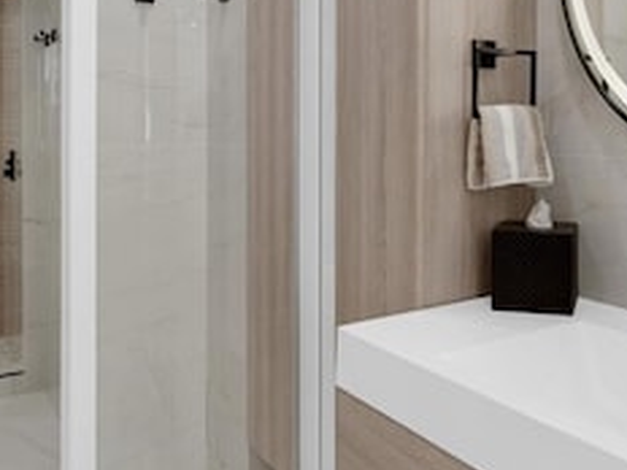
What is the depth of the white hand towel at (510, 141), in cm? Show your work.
Edge pixels: (466, 165), (553, 165)
Actual size ≈ 17.6 cm
Apparent size = 553 - 466 = 87 px
Focal length ≈ 700 px
Distance from the camera = focal length × actual size / apparent size = 700 × 17.6 / 87 = 141.6 cm
